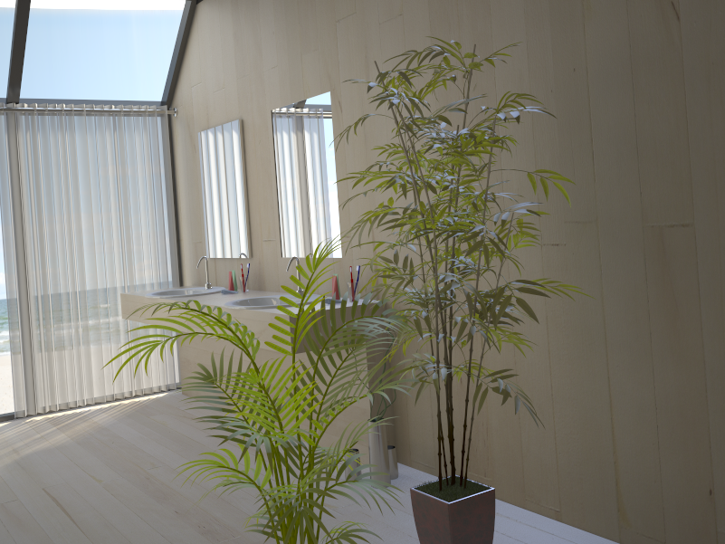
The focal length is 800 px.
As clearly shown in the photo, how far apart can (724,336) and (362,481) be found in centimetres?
116

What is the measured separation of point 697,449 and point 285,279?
262 centimetres

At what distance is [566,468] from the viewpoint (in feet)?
9.93

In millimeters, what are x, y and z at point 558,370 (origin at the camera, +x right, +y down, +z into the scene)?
(719, 361, 3005)

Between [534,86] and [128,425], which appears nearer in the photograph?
[534,86]

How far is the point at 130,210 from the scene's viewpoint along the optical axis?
224 inches

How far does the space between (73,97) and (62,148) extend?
10393 millimetres

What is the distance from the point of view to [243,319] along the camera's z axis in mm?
3957

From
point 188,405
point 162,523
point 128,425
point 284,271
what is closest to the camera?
point 162,523

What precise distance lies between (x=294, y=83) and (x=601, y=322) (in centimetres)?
231

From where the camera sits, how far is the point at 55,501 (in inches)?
144

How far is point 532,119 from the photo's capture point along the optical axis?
2.97 metres

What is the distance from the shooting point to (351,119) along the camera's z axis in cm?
395

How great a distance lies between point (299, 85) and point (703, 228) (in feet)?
8.19

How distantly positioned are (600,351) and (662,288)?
0.35 m

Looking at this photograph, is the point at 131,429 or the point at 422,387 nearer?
the point at 422,387

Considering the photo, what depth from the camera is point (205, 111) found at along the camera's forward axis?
17.7 ft

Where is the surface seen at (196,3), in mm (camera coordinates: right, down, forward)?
(-1132, -1835, 5339)

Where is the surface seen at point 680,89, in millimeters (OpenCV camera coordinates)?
(979, -564, 2466)

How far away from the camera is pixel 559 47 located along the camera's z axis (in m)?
2.83

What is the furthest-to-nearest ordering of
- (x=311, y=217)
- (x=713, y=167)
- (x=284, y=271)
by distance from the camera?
(x=284, y=271) > (x=311, y=217) > (x=713, y=167)

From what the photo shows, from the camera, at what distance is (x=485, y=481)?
3.40 meters

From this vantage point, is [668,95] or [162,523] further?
[162,523]
